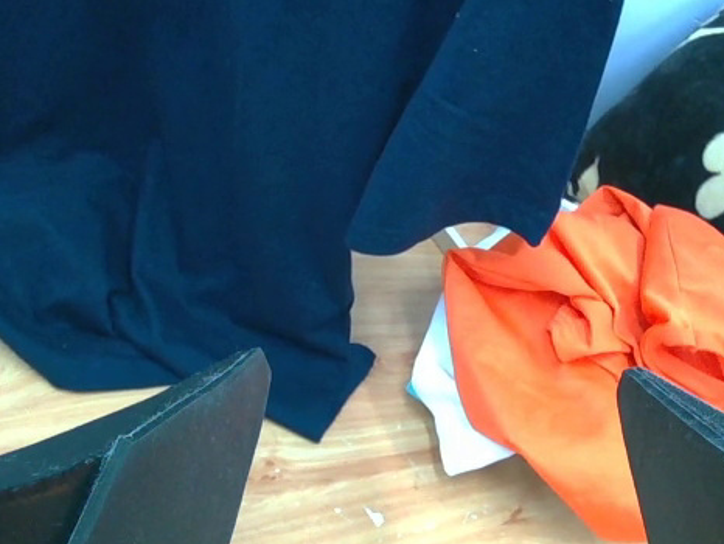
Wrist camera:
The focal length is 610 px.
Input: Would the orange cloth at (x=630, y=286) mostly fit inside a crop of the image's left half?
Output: no
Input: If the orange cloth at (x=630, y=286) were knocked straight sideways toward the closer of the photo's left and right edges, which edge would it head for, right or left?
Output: right
